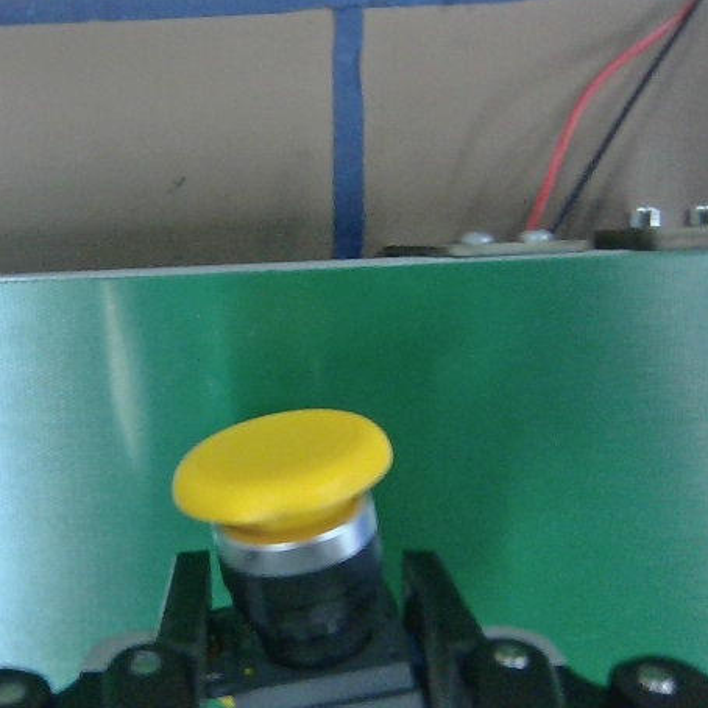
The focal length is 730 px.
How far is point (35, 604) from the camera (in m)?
0.184
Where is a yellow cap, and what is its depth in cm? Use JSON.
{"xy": [278, 477], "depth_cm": 13.0}
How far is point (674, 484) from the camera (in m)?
0.182
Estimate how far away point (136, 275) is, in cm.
17.3
